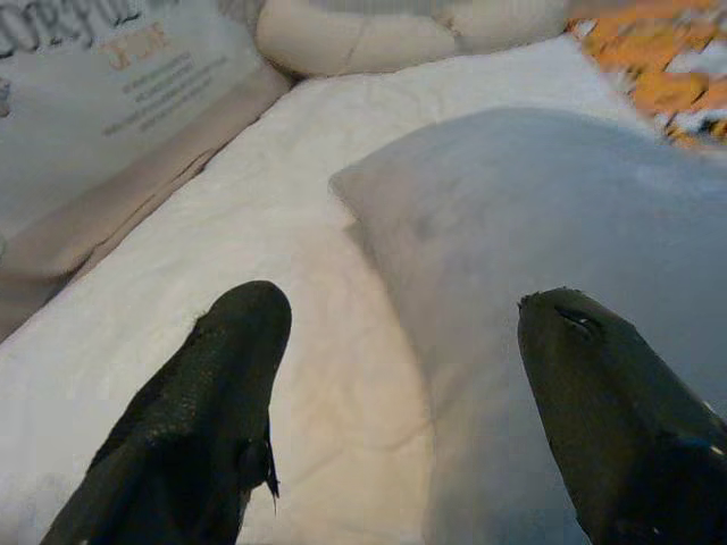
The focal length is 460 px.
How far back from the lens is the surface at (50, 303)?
The distance from the camera to the surface at (50, 303) comes out to 57.2 cm.
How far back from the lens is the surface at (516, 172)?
Looking through the camera, the surface at (516, 172) is about 28.7 cm away.
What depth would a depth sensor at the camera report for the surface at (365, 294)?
In camera coordinates, the surface at (365, 294) has a depth of 46.2 cm.
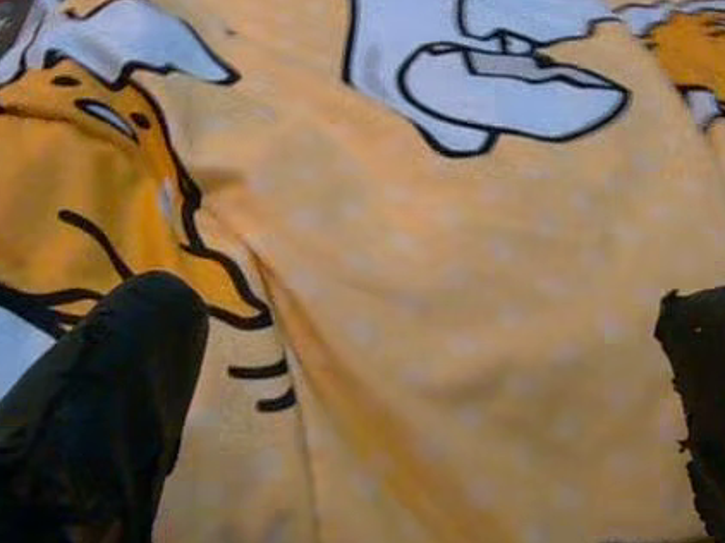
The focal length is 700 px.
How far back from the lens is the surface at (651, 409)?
The distance from the camera to the surface at (651, 409) comes out to 29.9 cm.
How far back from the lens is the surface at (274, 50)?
Looking through the camera, the surface at (274, 50) is about 40.2 cm away.
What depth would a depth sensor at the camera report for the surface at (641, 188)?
In camera coordinates, the surface at (641, 188) has a depth of 34.1 cm.
